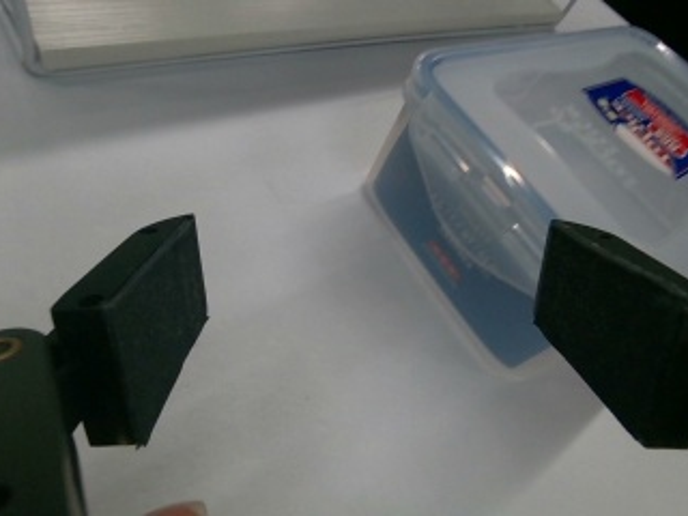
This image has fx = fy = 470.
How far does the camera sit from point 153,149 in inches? Measured from the camera, point 153,149 is 7.6 inches away.
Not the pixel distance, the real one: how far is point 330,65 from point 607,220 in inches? Taking depth into account, point 330,65 and point 607,220 are 7.1 inches apart.
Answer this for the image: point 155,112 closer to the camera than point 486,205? no
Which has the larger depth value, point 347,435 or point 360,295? In this photo, of point 347,435 and point 360,295, the more distant one is point 360,295.
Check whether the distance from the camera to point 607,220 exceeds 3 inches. yes
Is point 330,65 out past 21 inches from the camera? no
